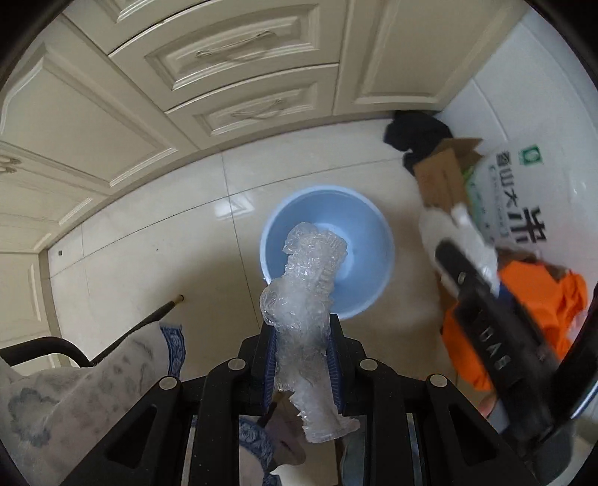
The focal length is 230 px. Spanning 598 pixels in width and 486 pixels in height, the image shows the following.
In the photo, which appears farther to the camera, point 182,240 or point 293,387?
point 182,240

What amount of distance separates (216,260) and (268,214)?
7.93 inches

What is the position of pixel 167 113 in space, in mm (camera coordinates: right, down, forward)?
(-277, -313, 356)

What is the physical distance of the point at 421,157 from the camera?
60.1cm

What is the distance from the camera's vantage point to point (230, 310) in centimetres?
66.7

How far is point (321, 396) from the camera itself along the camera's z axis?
3.99 inches

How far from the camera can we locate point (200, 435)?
45 mm

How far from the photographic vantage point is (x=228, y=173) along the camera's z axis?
656 millimetres

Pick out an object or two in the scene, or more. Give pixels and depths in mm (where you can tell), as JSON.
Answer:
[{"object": "patterned fabric", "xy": [75, 393]}, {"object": "cardboard box", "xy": [441, 175], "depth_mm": 509}, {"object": "printed white sack", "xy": [523, 186]}, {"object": "orange bag", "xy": [542, 299]}, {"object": "pale blue bin", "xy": [359, 239]}, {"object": "dark cloth", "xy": [415, 134], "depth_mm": 591}]

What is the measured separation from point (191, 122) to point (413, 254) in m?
0.697

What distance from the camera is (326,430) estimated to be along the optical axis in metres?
0.095

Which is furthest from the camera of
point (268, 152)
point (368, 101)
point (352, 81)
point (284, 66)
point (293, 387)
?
point (268, 152)

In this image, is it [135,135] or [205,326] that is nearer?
[135,135]

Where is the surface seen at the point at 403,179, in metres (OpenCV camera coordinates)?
(0.313, -0.263, 0.648)

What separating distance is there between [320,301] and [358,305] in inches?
13.37

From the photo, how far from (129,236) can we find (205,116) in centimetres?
52.0

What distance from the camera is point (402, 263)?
662mm

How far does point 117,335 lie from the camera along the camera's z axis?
688mm
